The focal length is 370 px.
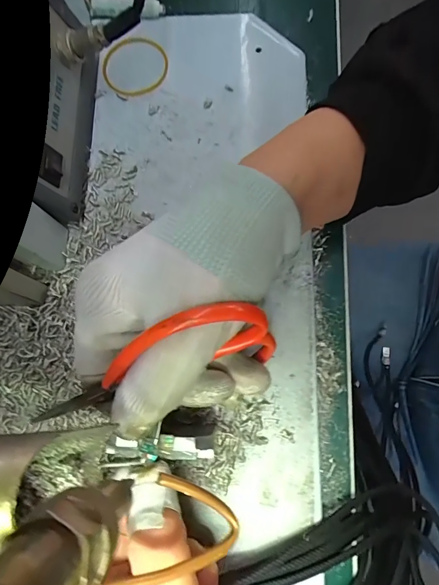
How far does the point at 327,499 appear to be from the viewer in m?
0.21

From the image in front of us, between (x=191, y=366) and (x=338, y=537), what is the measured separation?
0.13 metres

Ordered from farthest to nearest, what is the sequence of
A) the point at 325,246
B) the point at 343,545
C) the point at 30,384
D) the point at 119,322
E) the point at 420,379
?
the point at 420,379 → the point at 325,246 → the point at 30,384 → the point at 343,545 → the point at 119,322

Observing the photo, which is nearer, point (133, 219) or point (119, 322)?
point (119, 322)

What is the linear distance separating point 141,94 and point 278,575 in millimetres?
294

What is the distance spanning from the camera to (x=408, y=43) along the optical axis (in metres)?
0.20

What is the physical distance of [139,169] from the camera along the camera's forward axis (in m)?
0.24

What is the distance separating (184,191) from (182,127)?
46 mm

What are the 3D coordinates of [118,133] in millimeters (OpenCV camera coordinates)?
(-67, -106, 245)

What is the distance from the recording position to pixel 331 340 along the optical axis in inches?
8.80

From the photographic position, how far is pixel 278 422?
20.3 cm

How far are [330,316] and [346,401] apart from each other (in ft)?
0.17

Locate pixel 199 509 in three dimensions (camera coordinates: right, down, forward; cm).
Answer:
(-1.1, 11.7, 19.7)

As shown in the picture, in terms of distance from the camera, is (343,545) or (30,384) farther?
(30,384)

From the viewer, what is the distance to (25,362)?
0.700ft

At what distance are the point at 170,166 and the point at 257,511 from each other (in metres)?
0.21

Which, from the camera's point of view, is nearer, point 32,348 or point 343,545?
point 343,545

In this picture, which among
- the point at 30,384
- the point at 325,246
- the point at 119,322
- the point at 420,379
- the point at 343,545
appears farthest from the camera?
the point at 420,379

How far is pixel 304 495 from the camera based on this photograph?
0.20m

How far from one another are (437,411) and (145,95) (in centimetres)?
36.8

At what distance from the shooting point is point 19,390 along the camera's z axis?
0.21 meters

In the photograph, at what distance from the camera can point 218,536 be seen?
7.62 inches

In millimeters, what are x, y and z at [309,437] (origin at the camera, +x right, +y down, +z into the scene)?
(49, 80, 201)
